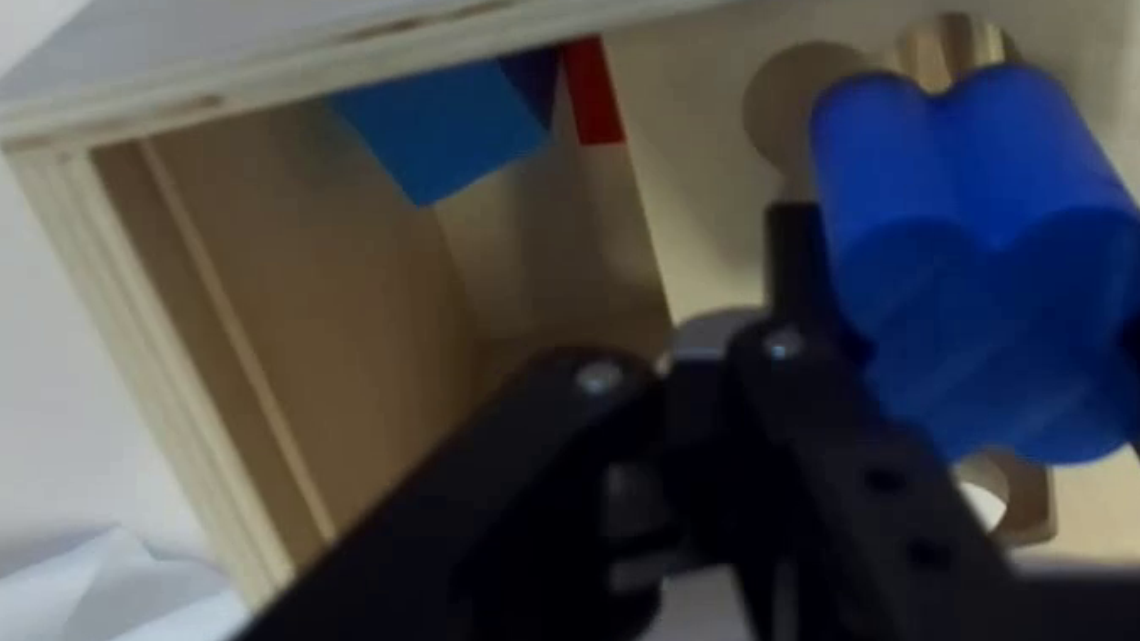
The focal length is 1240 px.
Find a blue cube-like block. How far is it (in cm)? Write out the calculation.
Location: (457, 120)
Edges: (373, 150), (552, 107)
Apparent size = √((552 - 373)² + (150 - 107)²) = 184 px
Physical size ≈ 3.3 cm
Depth = focal length × physical size / apparent size = 1240 × 3.3 / 184 = 22.2 cm
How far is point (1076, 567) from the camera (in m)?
0.098
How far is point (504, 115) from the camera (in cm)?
22.6
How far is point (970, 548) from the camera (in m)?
0.089
